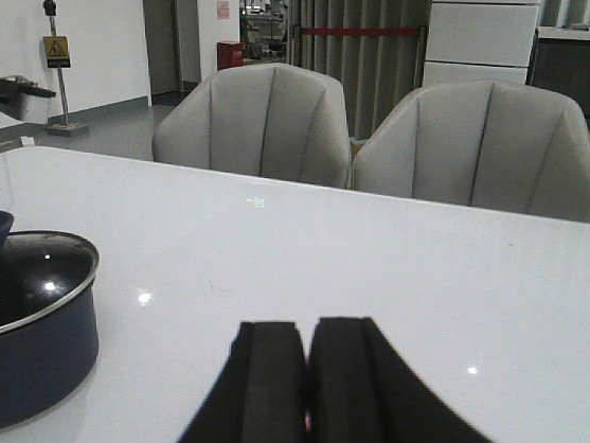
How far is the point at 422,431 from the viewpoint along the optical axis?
0.076 metres

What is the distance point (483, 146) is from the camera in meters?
1.119

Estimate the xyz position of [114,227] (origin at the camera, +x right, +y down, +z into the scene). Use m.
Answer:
(-0.261, 0.008, 0.759)

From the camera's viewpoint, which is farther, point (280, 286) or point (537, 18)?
point (537, 18)

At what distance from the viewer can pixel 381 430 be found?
0.273 feet

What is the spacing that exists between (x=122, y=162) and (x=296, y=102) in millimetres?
423

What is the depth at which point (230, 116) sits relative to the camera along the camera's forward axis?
127.2 cm

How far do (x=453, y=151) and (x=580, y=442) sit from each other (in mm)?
804

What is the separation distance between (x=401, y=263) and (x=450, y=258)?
0.227 ft

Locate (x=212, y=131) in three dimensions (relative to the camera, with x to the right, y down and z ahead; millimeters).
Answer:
(-202, -219, 1276)

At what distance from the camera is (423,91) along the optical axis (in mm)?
1149

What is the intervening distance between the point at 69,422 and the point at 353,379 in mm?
386

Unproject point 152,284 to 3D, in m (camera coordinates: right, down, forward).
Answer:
(-0.167, 0.073, 0.610)

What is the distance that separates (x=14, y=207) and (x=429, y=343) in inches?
25.99

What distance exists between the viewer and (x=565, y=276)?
652mm

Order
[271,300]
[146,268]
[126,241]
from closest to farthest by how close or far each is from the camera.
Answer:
1. [271,300]
2. [146,268]
3. [126,241]

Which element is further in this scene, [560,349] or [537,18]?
[537,18]

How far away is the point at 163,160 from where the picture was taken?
123.2 cm

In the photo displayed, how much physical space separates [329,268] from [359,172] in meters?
0.487

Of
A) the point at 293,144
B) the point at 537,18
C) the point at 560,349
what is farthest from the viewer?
the point at 537,18

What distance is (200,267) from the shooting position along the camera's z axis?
0.650 meters

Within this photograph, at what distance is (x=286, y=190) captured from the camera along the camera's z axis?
0.917 metres
